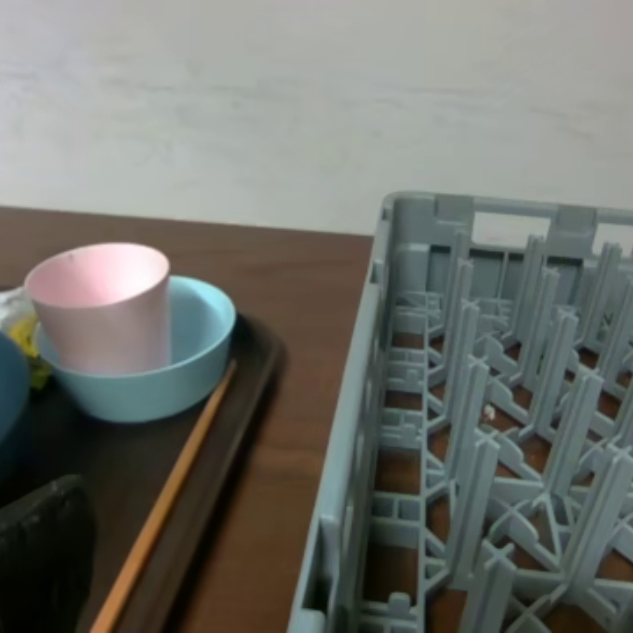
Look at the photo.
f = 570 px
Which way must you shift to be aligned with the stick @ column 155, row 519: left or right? Left
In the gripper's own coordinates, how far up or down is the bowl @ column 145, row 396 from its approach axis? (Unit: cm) Down 10.8 cm
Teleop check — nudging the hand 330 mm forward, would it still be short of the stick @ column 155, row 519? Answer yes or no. No
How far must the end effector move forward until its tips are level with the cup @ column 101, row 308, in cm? Roughly 19.7 cm
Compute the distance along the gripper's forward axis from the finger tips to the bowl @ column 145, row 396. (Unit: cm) Roughly 20.5 cm
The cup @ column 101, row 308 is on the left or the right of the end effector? Left
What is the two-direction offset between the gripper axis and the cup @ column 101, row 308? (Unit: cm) Left 13.8 cm / down 4.9 cm
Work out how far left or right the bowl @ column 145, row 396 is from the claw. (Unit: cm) Left 12.7 cm
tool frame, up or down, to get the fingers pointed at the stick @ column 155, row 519 Down
